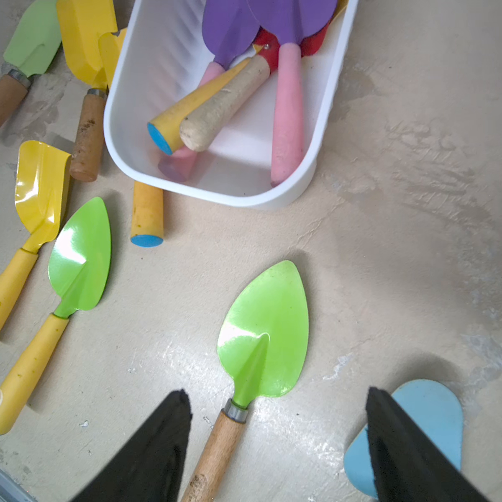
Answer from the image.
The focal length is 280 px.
For alignment with the blue shovel at 426,412, how much vertical motion in the tool frame does the gripper need?
A. down 0.09m
B. up 0.09m
A
Is the green shovel at 265,330 within 0.03m of the gripper's line of approach?
A. No
B. Yes
A
What's the remaining forward stroke to the green shovel at 265,330?
A. 0.08m
B. 0.06m
C. 0.17m
D. 0.12m
D
